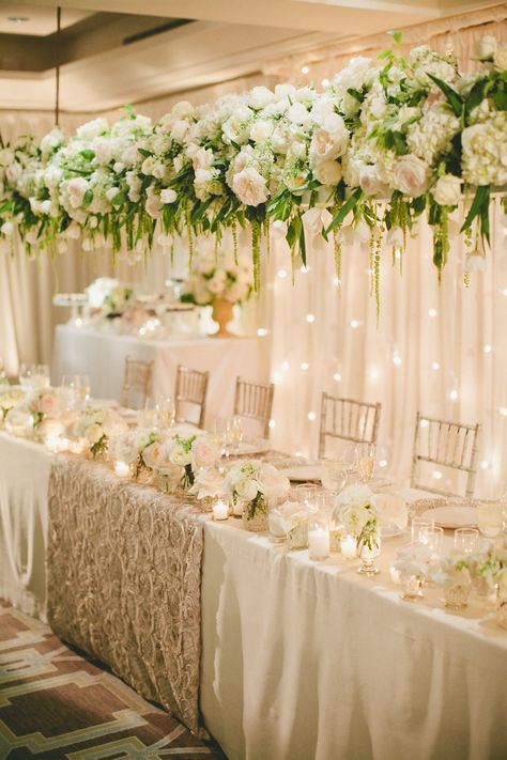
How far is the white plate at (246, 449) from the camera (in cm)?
423.0
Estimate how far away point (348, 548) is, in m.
2.902
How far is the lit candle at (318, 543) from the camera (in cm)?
290.2
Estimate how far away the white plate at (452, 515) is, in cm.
318.4
